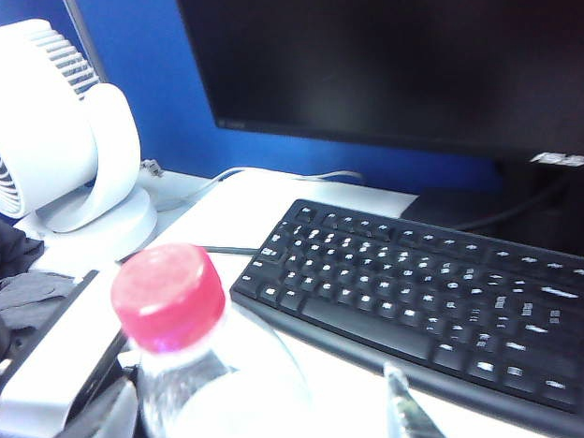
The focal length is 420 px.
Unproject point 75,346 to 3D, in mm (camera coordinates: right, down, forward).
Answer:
(-84, 49, 167)

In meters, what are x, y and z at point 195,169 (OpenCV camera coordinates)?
(-0.173, -0.088, 0.761)

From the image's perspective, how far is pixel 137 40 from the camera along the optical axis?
64.7 centimetres

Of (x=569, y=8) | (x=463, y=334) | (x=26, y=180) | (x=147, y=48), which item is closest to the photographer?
(x=569, y=8)

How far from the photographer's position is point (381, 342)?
13.36 inches

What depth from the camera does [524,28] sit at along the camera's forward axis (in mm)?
254

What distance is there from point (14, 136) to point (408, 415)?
0.48m

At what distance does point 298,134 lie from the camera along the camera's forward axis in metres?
0.40

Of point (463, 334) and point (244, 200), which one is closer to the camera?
point (463, 334)

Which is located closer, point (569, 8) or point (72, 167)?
point (569, 8)

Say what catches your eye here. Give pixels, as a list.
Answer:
- cap (168, 295)

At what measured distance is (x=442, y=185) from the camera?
512 millimetres

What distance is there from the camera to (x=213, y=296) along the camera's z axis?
123 millimetres

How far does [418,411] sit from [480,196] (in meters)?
0.44

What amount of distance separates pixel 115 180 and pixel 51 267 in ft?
0.43

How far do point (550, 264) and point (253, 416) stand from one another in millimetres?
317

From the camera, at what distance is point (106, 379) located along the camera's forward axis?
0.16 metres

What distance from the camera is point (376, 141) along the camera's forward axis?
1.178ft
